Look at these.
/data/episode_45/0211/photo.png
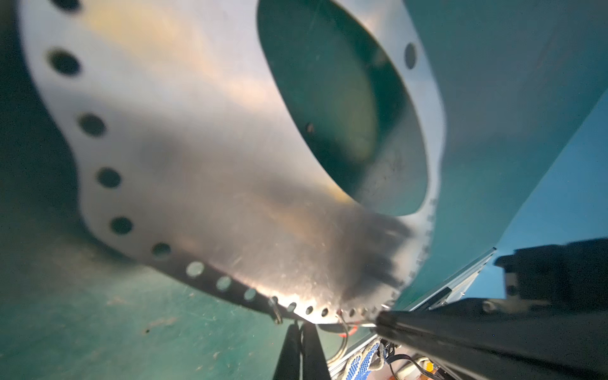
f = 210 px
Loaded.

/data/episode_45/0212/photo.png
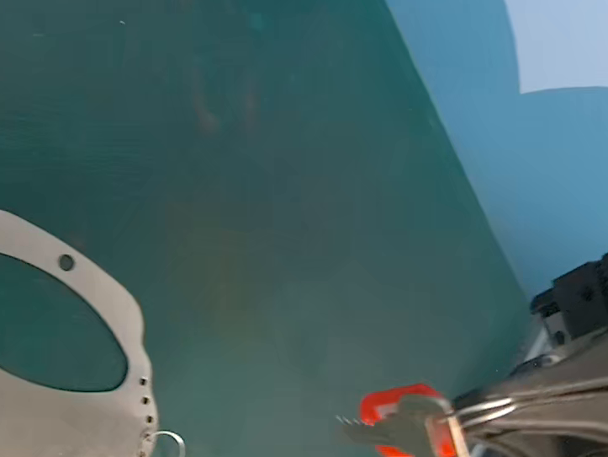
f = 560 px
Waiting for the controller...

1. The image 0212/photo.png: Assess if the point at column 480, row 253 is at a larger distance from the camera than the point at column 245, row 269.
yes
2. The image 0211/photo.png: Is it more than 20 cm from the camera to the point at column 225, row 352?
no
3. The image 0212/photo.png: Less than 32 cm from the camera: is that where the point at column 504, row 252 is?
no
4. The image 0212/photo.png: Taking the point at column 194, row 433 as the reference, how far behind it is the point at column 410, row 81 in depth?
The gap is 29.9 cm.
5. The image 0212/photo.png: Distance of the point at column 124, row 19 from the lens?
Around 38.5 cm.
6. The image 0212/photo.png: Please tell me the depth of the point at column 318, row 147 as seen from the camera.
I'd say 48.8 cm.
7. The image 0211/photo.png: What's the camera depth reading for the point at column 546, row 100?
About 21.2 cm.
